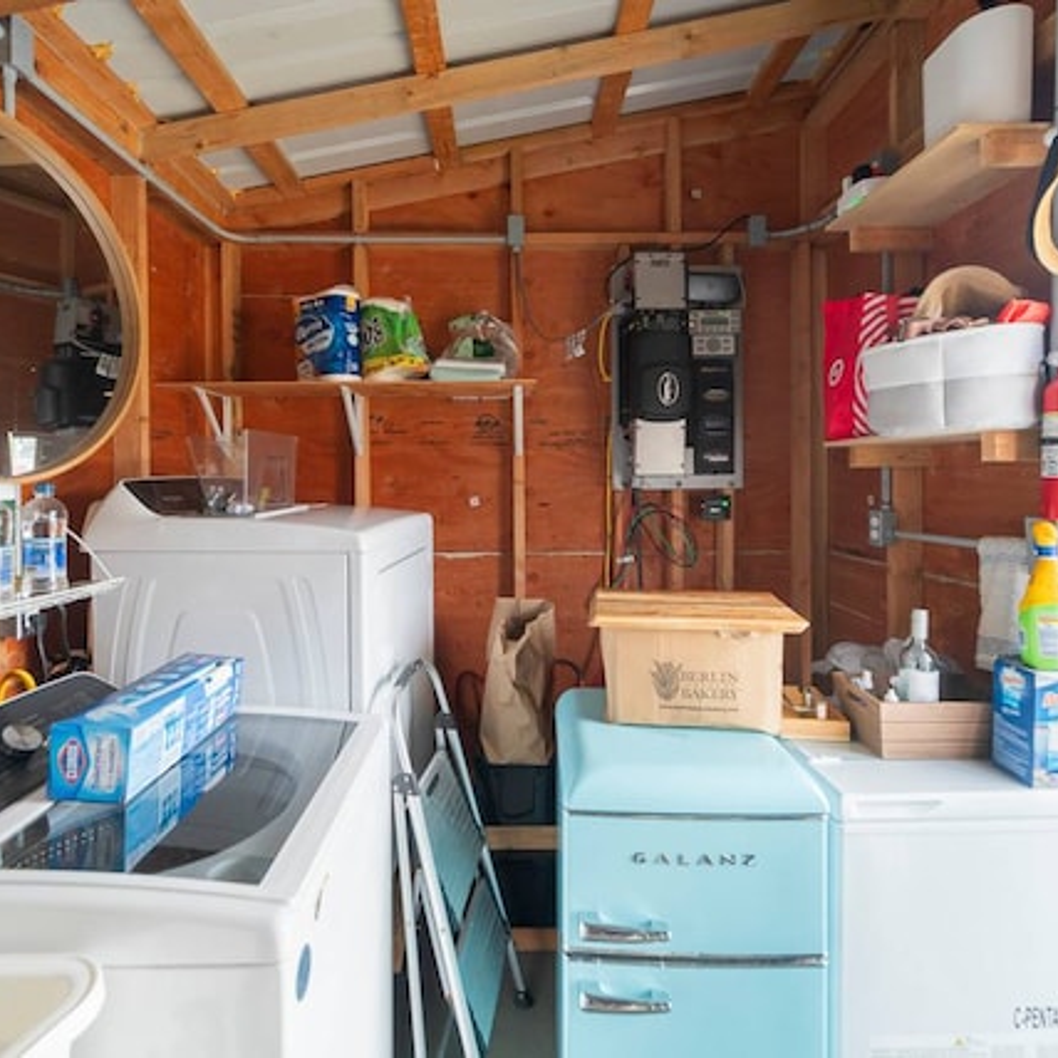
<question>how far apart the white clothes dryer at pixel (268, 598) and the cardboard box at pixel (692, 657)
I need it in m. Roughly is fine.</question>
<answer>0.9</answer>
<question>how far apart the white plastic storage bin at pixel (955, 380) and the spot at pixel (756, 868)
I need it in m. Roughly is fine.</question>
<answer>1.0</answer>
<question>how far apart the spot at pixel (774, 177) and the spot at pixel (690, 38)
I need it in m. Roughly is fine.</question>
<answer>0.7</answer>
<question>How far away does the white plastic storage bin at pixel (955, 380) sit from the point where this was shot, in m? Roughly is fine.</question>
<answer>1.7</answer>
